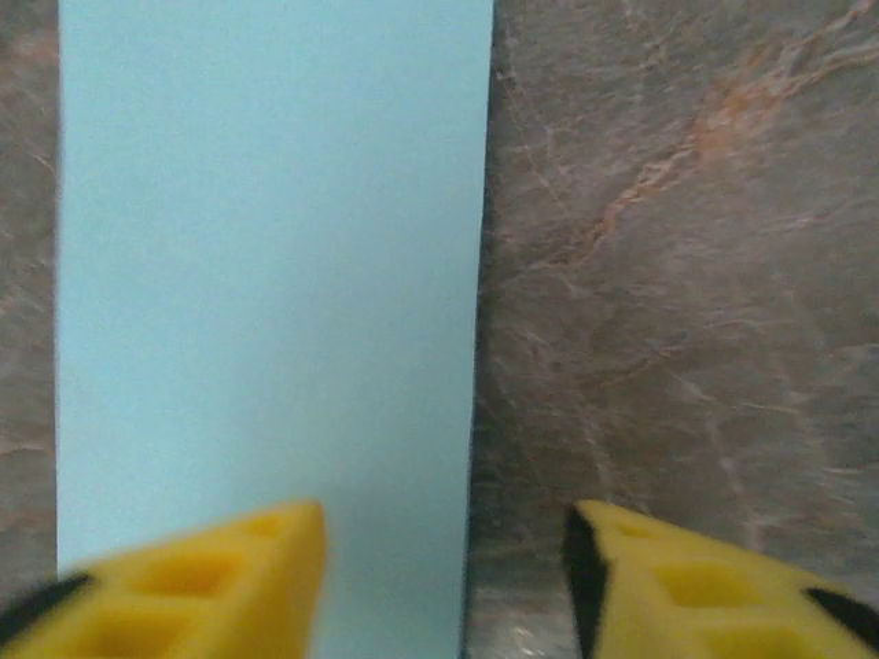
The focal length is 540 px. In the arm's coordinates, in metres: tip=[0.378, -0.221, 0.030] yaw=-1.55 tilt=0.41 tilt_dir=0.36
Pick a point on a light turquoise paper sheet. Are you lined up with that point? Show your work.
Light turquoise paper sheet: pixel (272, 164)
Going straight down, the gripper lands at: (450, 501)
Gap right in the picture ≈ -0.036 m
Gap up in the picture ≈ 0.068 m
Picture right, in the arm's axes = (cos(yaw), sin(yaw)) = (cos(-1.55), sin(-1.55)) = (0.021, -1.000)
Picture up, in the arm's axes = (-sin(yaw), cos(yaw)) = (1.000, 0.021)
Move = gap right · picture right + gap up · picture up = -0.036 · (0.021, -1.000) + 0.068 · (1.000, 0.021) = (0.067, 0.037) m
Target = tip + move = (0.378, -0.221) + (0.067, 0.037) = (0.445, -0.184) m
Length of the move = √(0.067² + 0.037²) = 0.077 m
Lined up (within 0.02 m)? 0.077 ≥ 0.02, so no
